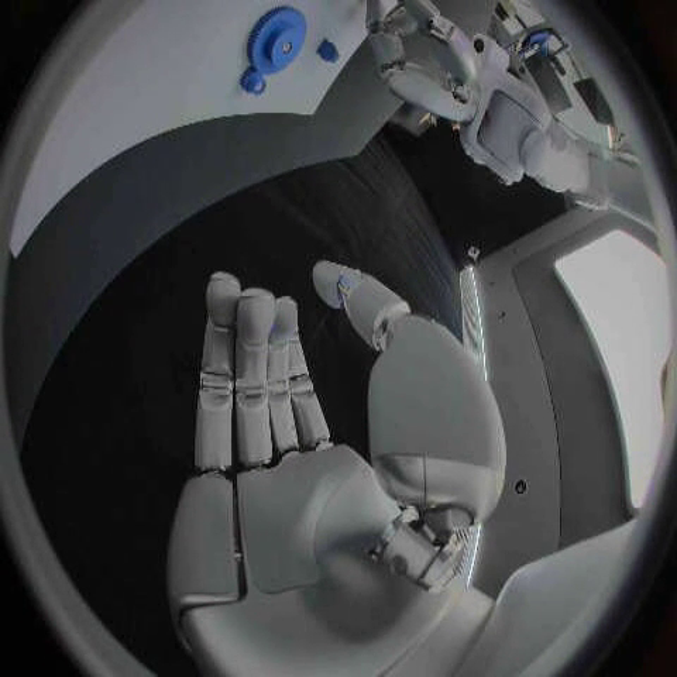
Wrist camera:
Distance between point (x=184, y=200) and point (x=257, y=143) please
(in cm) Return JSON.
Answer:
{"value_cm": 12.7}
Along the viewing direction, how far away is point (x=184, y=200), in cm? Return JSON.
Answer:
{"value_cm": 18.4}
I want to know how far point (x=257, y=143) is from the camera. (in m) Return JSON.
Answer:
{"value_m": 0.217}
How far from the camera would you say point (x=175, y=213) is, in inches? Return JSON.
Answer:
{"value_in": 7.3}
